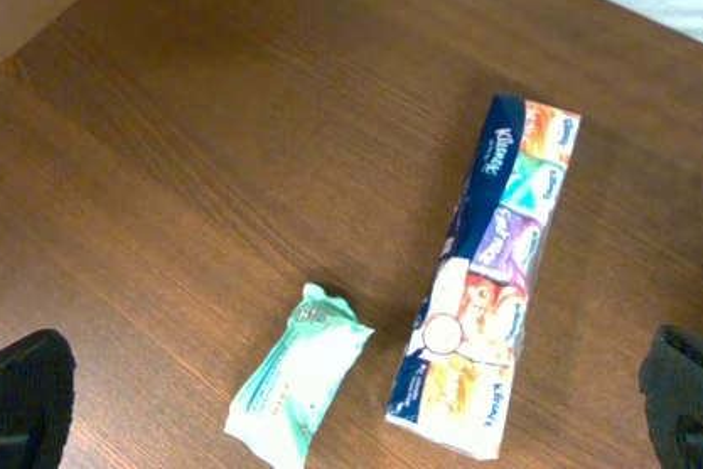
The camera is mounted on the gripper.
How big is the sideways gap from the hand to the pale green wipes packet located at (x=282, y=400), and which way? left 66 millimeters
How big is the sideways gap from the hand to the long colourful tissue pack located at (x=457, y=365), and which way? right 51 millimeters
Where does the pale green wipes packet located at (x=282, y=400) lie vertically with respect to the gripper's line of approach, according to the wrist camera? down 234 millimeters
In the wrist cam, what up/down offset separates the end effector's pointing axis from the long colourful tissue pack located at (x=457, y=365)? down 200 millimeters
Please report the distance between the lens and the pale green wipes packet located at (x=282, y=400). ~372 millimeters
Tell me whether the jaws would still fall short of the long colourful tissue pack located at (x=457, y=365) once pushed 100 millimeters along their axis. yes
